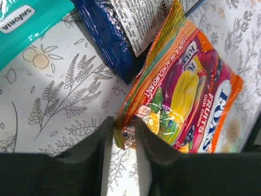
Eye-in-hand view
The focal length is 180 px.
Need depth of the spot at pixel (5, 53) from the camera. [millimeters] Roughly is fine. 105 mm
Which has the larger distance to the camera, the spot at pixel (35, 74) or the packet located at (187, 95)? the packet located at (187, 95)
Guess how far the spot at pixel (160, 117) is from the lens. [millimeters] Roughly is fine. 156 mm
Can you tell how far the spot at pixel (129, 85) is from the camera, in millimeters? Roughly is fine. 171 mm
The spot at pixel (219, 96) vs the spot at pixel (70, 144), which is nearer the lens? the spot at pixel (70, 144)
